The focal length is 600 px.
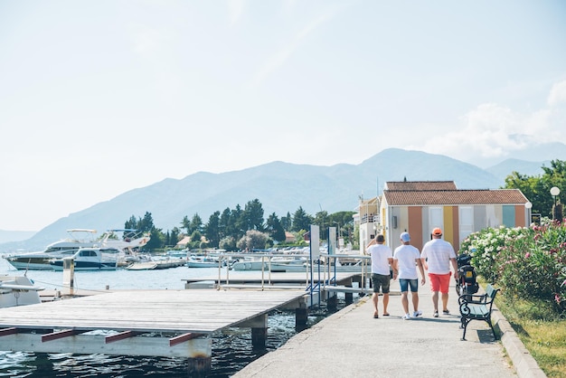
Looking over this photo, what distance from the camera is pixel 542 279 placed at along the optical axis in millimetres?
13664

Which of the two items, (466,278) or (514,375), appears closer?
(514,375)

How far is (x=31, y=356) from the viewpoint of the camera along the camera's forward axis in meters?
15.4

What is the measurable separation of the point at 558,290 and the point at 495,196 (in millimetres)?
49911

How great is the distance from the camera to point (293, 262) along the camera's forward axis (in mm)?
59688

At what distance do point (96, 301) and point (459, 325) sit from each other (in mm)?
9297

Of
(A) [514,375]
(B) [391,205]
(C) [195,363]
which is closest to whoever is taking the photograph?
(A) [514,375]

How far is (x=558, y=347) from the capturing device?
9.50m

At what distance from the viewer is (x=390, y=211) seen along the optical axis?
197 feet

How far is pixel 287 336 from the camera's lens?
18.3 meters

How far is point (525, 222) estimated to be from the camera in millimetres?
60094

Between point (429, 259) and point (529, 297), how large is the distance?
302 centimetres

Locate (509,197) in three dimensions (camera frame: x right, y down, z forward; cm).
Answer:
(2267, 86, 6047)

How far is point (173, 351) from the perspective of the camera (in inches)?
397

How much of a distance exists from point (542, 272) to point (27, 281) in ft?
54.0

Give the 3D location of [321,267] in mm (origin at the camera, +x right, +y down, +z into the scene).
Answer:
(2545, 5179, 40000)

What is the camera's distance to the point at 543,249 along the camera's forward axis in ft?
43.9

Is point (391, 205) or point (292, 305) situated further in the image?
point (391, 205)

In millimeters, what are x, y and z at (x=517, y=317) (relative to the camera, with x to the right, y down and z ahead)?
(4989, 2740, 12844)

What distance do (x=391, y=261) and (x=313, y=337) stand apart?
3471 mm

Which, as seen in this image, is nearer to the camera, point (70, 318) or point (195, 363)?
point (195, 363)

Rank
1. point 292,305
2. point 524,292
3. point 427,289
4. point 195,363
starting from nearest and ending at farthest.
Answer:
point 195,363, point 524,292, point 292,305, point 427,289

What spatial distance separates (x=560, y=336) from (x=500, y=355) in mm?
1834
